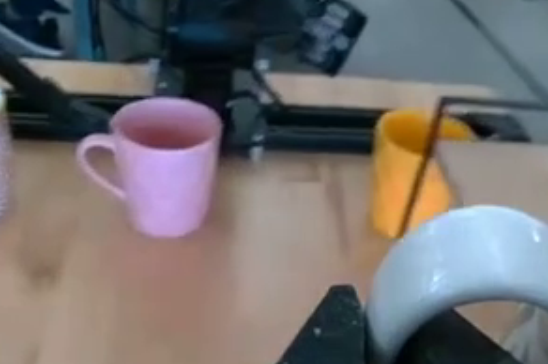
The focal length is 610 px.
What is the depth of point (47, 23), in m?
2.215
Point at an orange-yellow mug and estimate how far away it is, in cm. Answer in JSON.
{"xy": [404, 124], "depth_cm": 57.4}
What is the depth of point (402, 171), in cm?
53.2
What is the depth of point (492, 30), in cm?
329.0
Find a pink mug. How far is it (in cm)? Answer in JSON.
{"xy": [167, 160], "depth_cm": 48.6}
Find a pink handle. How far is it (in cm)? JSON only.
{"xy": [96, 141], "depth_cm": 51.2}
